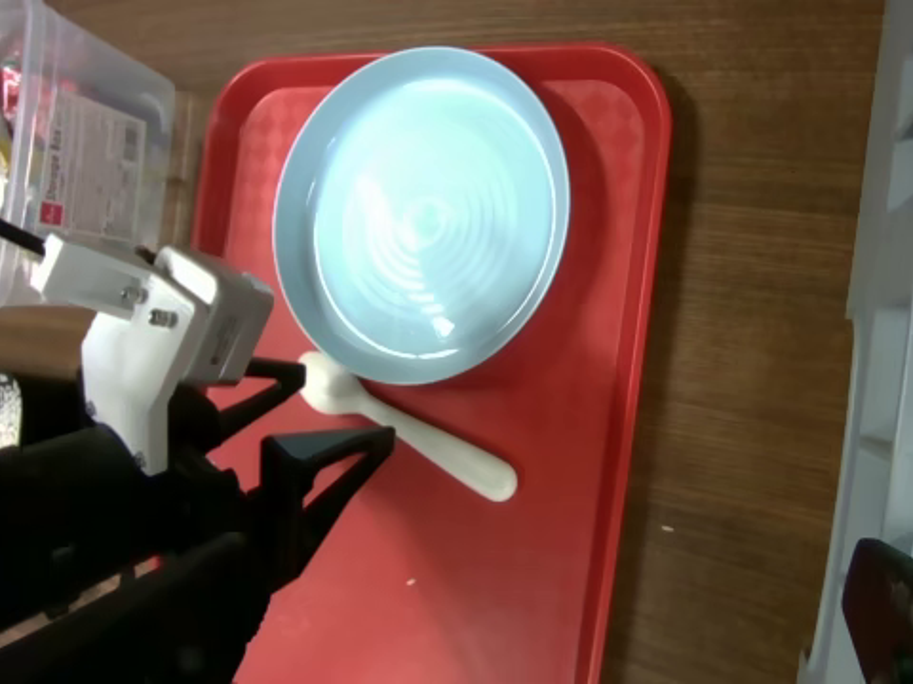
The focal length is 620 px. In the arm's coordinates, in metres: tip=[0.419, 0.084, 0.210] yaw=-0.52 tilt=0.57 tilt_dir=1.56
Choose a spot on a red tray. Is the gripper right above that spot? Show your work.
Red tray: at (451, 589)
Going straight down, the gripper lands at: (682, 438)
Gap right in the image ≈ -0.125 m
Gap up in the image ≈ -0.088 m
Image right, in the arm's axes = (cos(yaw), sin(yaw)) = (cos(-0.52), sin(-0.52)) = (0.868, -0.497)
Image up, in the arm's axes = (-sin(yaw), cos(yaw)) = (0.497, 0.868)
Move = gap right × image right + gap up × image up = -0.125 × (0.868, -0.497) + (-0.088) × (0.497, 0.868) = (-0.152, -0.014) m
Goal = tip + move = (0.419, 0.084) + (-0.152, -0.014) = (0.267, 0.070) m
Length of the move = √((-0.152)² + (-0.014)²) = 0.153 m
Lined up (within 0.02 m)? 0.153 ≥ 0.02, so no
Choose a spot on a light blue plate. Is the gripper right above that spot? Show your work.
Light blue plate: at (423, 215)
Going straight down, the gripper lands at: (682, 438)
Gap right in the image ≈ -0.144 m
Gap up in the image ≈ 0.121 m
Image right, in the arm's axes = (cos(yaw), sin(yaw)) = (cos(-0.52), sin(-0.52)) = (0.868, -0.497)
Image up, in the arm's axes = (-sin(yaw), cos(yaw)) = (0.497, 0.868)
Move = gap right × image right + gap up × image up = -0.144 × (0.868, -0.497) + 0.121 × (0.497, 0.868) = (-0.065, 0.177) m
Goal = tip + move = (0.419, 0.084) + (-0.065, 0.177) = (0.354, 0.261) m
Length of the move = √((-0.065)² + 0.177²) = 0.189 m
Lined up (within 0.02 m)? 0.189 ≥ 0.02, so no
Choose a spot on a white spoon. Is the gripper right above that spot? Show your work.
White spoon: at (333, 392)
Going straight down, the gripper lands at: (682, 438)
Gap right in the image ≈ -0.198 m
Gap up in the image ≈ 0.020 m
Image right, in the arm's axes = (cos(yaw), sin(yaw)) = (cos(-0.52), sin(-0.52)) = (0.868, -0.497)
Image up, in the arm's axes = (-sin(yaw), cos(yaw)) = (0.497, 0.868)
Move = gap right × image right + gap up × image up = -0.198 × (0.868, -0.497) + 0.020 × (0.497, 0.868) = (-0.162, 0.116) m
Goal = tip + move = (0.419, 0.084) + (-0.162, 0.116) = (0.257, 0.200) m
Length of the move = √((-0.162)² + 0.116²) = 0.199 m
Lined up (within 0.02 m)? 0.199 ≥ 0.02, so no
